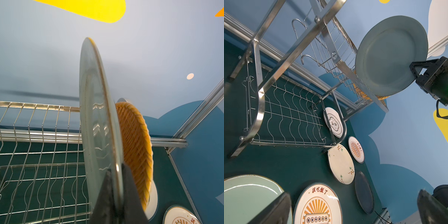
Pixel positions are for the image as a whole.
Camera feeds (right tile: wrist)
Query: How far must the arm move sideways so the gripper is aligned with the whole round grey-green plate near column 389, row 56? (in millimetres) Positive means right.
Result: 101
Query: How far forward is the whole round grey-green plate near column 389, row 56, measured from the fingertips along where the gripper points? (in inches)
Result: 13.5
